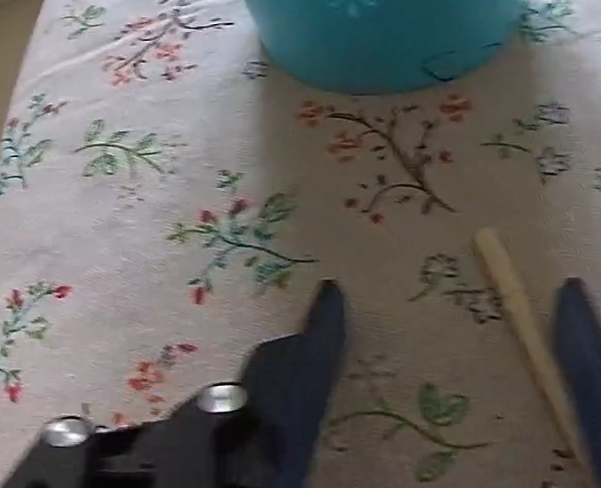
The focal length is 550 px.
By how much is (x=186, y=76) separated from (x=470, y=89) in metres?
0.10

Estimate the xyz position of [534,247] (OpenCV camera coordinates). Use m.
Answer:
(0.058, 0.002, 0.128)

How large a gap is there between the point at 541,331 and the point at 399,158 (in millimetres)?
63

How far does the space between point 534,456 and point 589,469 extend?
12mm

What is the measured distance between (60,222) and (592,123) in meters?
0.17

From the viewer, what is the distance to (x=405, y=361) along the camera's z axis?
0.12 meters

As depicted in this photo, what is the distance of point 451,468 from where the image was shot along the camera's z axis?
10.9 cm

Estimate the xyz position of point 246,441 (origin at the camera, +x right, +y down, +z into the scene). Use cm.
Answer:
(-1.0, 3.1, 8.2)

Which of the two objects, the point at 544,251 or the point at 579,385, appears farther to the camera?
the point at 544,251

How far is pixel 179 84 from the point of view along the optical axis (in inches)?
7.35

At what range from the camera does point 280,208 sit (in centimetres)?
15.2

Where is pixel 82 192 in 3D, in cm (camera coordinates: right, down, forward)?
(-7.4, -1.4, 17.2)

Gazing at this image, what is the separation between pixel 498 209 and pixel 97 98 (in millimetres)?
149

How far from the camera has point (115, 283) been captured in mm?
152

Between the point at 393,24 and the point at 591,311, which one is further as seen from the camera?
the point at 393,24

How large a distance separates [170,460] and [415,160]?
0.352 feet

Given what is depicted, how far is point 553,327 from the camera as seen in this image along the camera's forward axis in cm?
11.1

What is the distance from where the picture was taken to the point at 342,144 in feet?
0.52

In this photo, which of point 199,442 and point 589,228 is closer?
point 199,442

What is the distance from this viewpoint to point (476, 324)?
0.403 feet

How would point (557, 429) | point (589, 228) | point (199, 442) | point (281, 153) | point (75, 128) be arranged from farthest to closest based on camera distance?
point (75, 128)
point (281, 153)
point (589, 228)
point (557, 429)
point (199, 442)

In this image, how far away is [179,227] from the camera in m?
0.16

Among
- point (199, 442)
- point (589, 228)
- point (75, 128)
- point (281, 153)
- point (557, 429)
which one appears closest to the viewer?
point (199, 442)
